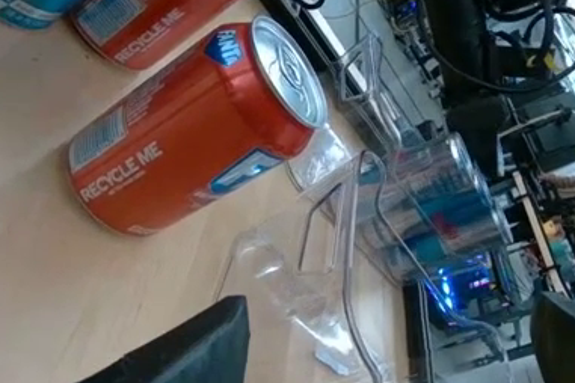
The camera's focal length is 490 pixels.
How far forward along the gripper's axis does the red can seen at 201,116 sit relative to the gripper's fingertips, in centimetres? Number only.
11
What's the left-right separation from the fingertips to the red can seen at 201,116, in centimetres?
left by 7
up or down, tool frame, gripper line to the red can seen at 201,116, how far
In centimetres, please.
up by 3
